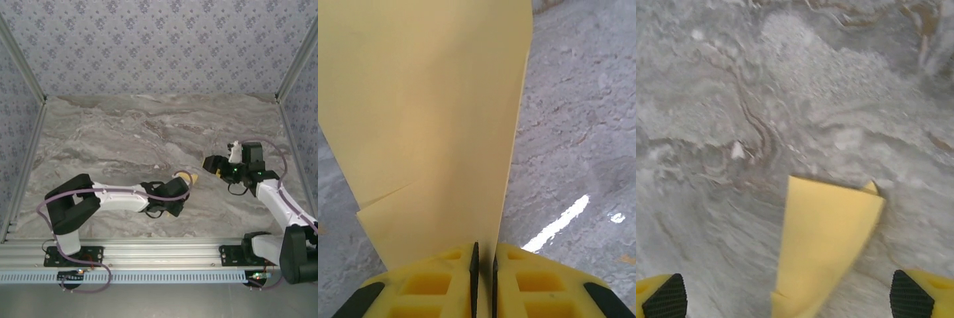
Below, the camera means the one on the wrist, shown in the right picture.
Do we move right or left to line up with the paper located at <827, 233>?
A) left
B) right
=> B
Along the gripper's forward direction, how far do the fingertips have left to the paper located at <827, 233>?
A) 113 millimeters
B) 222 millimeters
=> A
